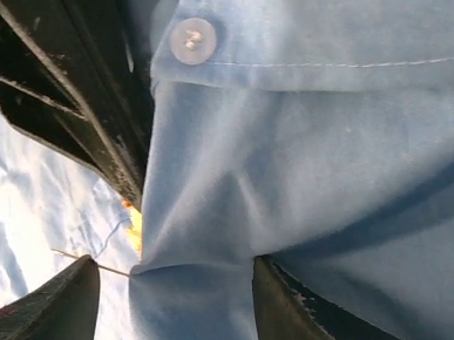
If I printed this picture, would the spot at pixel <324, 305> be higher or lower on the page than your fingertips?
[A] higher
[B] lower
B
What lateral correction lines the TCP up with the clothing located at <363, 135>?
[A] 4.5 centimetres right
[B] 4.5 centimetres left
A
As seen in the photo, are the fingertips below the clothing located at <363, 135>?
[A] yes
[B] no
A
